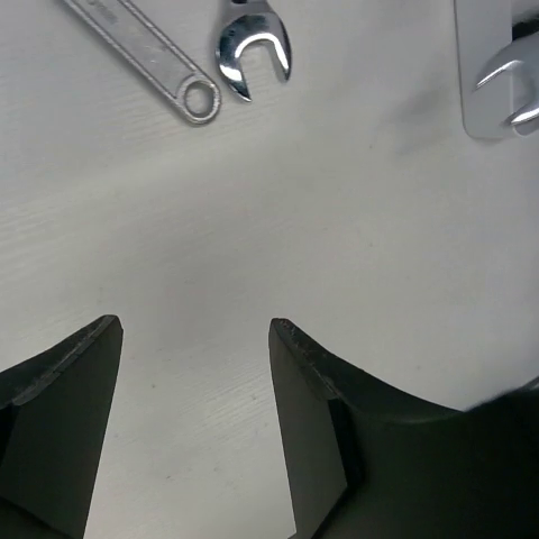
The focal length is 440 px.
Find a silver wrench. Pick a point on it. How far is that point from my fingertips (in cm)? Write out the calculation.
Where the fingertips would meet: pixel (194, 326), depth: about 14.9 cm
Silver wrench: pixel (119, 21), depth: about 21.3 cm
Forward = object depth - fingertip depth = 21.3 - 14.9 = 6.4 cm
Right of the fingertips: about -3.9 cm
Down from the fingertips: about -14.2 cm
Straight-line distance = sqrt(forward^2 + right^2 + down^2) = sqrt(6.4^2 + (-3.9)^2 + (-14.2)^2) = 16.1 cm
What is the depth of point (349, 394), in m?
0.081
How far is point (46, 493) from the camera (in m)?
0.085
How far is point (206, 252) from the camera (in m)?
0.269
